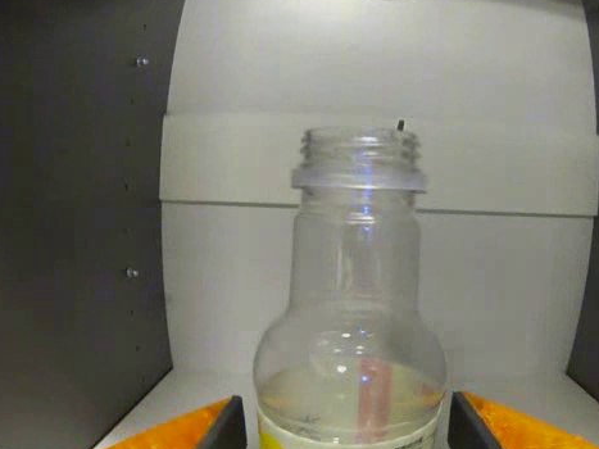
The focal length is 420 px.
Tell me how far into the scene the spot at pixel (361, 394) sits, measured from the camera.
approximately 104 mm
From where this photo was taken, how far away is the spot at pixel (497, 264)?
approximately 279 mm
What's the distance to the spot at pixel (257, 9) from the camera position?
approximately 287 mm
